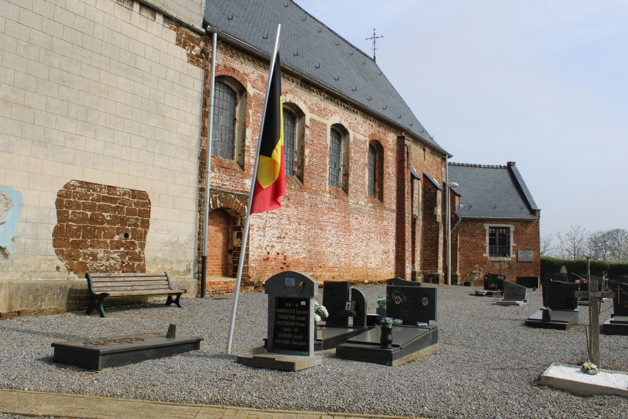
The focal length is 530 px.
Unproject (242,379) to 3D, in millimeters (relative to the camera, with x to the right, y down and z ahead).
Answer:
(-755, 1780, 5523)

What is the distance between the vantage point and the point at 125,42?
11609 mm

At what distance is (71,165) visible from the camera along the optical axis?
34.1 ft

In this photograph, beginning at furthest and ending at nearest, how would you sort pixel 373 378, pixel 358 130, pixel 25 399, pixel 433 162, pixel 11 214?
pixel 433 162 > pixel 358 130 > pixel 11 214 > pixel 373 378 > pixel 25 399

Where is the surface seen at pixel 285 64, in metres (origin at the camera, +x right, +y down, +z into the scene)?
(-0.89, -4.52, 16.39)

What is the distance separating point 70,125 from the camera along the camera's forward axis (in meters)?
10.4

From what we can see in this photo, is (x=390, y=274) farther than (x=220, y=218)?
Yes

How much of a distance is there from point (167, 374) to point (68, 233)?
589cm

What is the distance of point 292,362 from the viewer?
589 centimetres

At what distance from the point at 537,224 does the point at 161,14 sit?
26051mm

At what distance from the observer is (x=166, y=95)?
12430mm

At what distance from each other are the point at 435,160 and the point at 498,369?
74.8 feet

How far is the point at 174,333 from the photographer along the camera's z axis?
268 inches

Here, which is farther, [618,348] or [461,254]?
[461,254]

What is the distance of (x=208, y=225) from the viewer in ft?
45.1

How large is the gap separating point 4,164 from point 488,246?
27054 mm

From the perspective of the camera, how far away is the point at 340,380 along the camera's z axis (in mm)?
5566

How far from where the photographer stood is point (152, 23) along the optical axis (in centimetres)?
1223

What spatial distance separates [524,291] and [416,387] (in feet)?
42.8

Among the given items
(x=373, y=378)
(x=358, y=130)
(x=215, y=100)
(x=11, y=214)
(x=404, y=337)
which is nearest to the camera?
(x=373, y=378)

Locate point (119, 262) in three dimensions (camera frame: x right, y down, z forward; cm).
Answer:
(-418, 113, 1127)

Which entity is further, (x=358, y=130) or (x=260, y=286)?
(x=358, y=130)

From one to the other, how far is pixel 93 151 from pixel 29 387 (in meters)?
6.61
